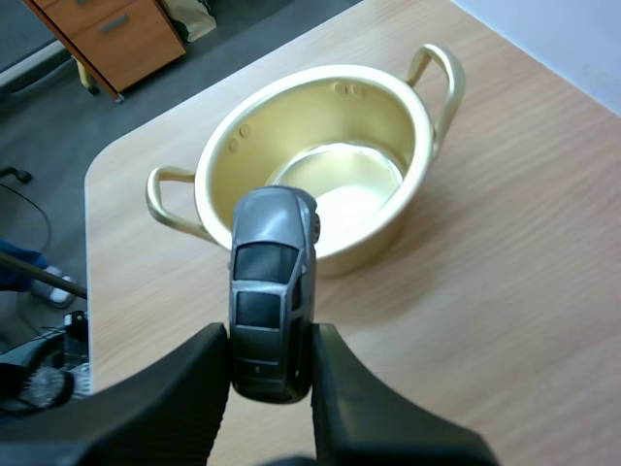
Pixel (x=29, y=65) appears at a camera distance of 215.9 centimeters.
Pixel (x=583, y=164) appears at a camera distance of 25.5 centimeters.
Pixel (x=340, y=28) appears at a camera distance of 41.1 centimeters.
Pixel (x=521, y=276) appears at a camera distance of 23.2 centimeters.
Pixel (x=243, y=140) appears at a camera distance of 28.6 centimeters.
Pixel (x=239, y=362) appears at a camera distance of 11.1 centimeters.
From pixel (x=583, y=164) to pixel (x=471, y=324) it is 13.9 centimeters.
